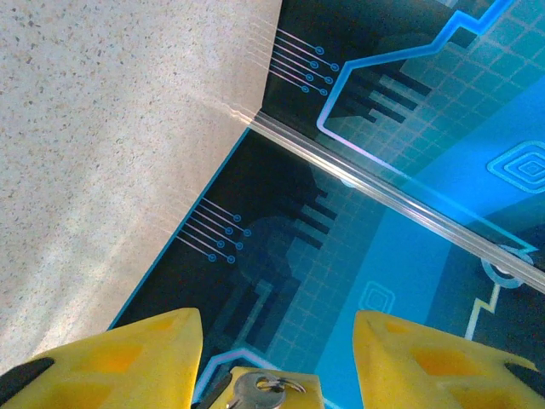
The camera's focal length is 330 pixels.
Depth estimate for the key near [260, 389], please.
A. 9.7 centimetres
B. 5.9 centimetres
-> A
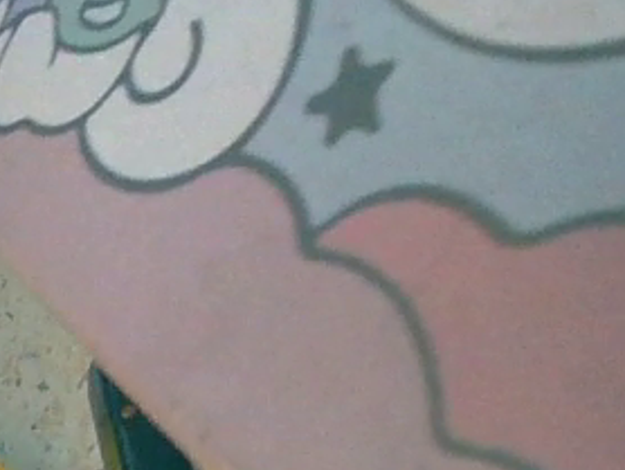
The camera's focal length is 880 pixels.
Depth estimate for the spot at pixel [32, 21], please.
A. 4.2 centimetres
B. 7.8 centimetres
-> B
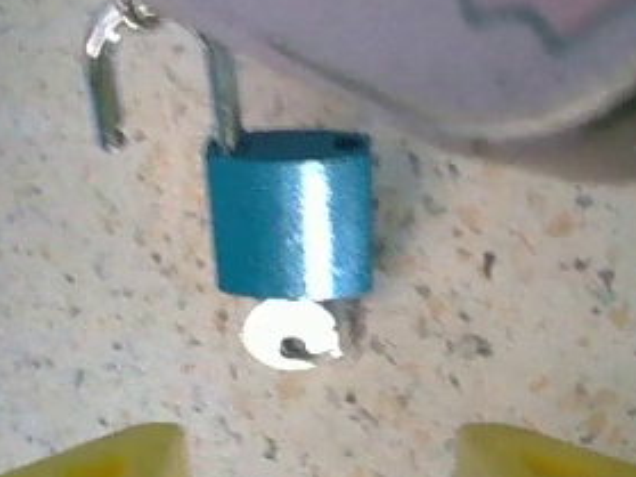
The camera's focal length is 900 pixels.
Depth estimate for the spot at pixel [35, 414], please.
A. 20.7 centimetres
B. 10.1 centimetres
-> A
